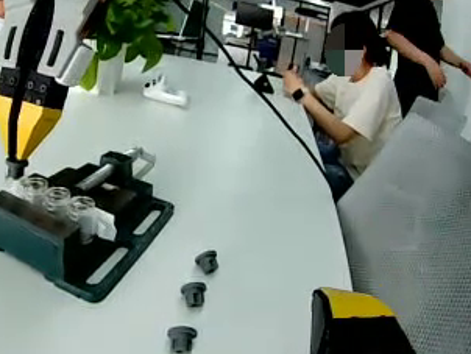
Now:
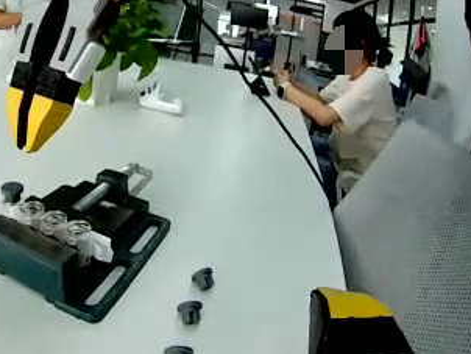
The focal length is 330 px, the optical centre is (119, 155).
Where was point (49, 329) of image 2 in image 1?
[48, 307]
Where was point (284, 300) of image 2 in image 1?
[288, 289]
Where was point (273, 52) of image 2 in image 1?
[278, 52]
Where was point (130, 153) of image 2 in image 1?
[134, 137]
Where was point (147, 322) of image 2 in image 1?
[149, 303]
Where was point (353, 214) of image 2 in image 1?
[357, 205]
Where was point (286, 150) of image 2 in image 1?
[289, 144]
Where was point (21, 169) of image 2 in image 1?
hidden
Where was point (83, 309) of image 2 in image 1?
[84, 288]
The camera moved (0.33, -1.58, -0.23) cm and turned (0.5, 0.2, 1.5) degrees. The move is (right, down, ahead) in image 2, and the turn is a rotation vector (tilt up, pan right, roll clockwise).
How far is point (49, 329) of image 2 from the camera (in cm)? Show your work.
In image 1: (48, 307)
Lens distortion: too large to triangulate
Depth by eye ~ 20.4 cm
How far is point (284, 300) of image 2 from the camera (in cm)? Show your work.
In image 1: (288, 289)
Lens distortion: too large to triangulate
Depth by eye ~ 23.9 cm
